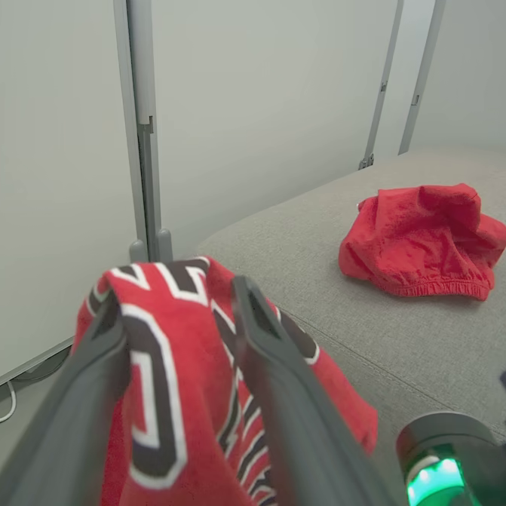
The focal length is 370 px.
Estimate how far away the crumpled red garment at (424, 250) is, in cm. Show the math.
Real size ≈ 12.5 cm
Endpoints: (422, 295), (428, 185)
Size in pixels = √((428 − 422)² + (295 − 185)²) = 110 px
Distance from the camera = focal length × real size / size in pixels = 370 × 12.5 / 110 = 42.0 cm
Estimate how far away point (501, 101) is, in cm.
110.2
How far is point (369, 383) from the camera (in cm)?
38.5
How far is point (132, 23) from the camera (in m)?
0.641
